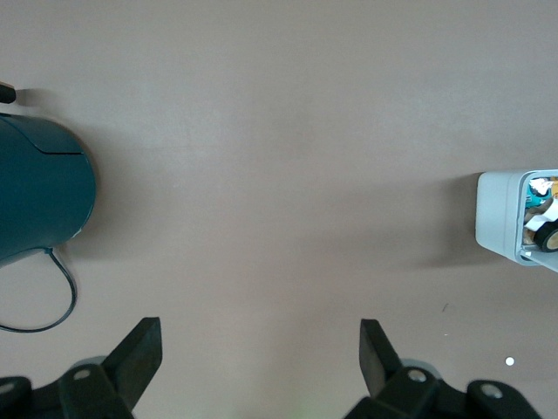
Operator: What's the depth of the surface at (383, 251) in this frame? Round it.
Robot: ~64 cm
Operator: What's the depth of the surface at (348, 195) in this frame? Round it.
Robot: ~62 cm
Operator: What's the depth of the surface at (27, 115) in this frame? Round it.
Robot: ~58 cm
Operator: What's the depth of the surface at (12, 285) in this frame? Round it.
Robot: ~63 cm
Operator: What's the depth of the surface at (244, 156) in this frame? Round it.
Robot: ~61 cm
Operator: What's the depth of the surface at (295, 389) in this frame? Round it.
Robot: ~68 cm
